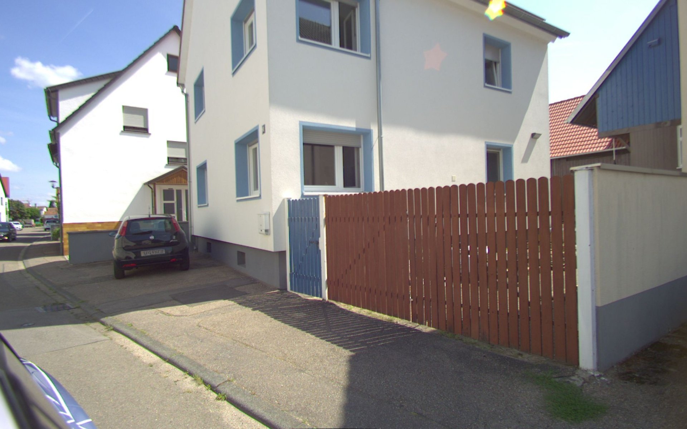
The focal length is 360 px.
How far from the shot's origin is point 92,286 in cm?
748

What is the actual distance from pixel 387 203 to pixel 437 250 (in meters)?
0.92

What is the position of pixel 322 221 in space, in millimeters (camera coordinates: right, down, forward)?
(-248, 123, 5721)

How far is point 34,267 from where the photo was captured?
11.2 m

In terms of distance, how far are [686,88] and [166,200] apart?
58.3 feet

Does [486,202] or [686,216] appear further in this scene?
[686,216]

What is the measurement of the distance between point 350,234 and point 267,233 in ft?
6.94

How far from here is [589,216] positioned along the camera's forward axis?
296 cm

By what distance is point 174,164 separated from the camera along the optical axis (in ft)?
56.2

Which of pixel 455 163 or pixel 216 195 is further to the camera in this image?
pixel 216 195

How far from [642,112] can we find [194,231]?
16716mm

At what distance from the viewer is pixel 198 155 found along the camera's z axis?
39.1ft

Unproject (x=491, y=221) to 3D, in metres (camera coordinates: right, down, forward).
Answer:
(1.55, 0.08, 3.60)

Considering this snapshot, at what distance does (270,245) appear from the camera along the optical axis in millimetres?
6533

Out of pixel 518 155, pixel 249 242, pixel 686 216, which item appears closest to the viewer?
pixel 686 216

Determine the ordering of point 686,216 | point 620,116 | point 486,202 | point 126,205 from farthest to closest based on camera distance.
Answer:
1. point 126,205
2. point 620,116
3. point 686,216
4. point 486,202

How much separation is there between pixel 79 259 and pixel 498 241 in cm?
1292

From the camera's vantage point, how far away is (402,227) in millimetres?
4381

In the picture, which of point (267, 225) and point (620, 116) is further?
point (620, 116)

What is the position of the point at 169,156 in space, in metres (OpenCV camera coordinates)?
(-8.16, -2.70, 17.26)

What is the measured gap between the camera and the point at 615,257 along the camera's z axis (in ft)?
9.94

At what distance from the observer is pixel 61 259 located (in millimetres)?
12990

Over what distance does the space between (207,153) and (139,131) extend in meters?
7.76
